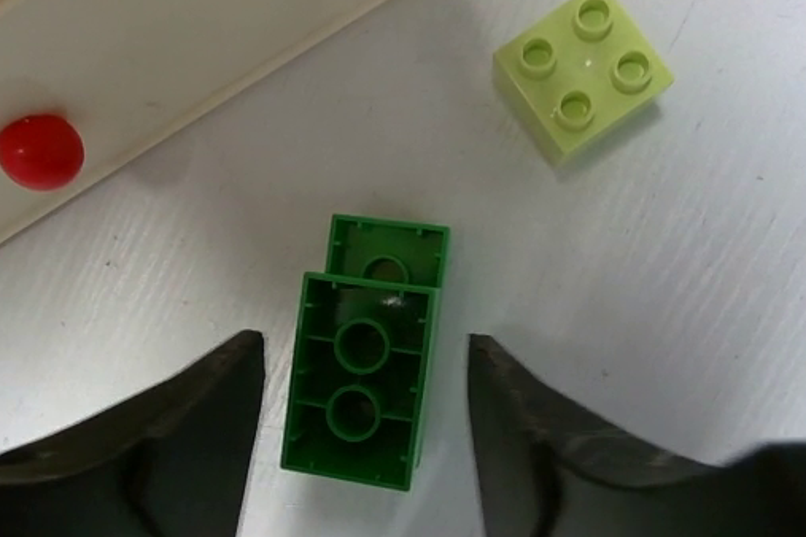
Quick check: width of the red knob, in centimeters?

~1.9 cm

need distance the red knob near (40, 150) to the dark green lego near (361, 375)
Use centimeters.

~9.3 cm

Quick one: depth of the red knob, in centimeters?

~14.7 cm

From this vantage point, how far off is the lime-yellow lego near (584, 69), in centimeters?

~15.1 cm

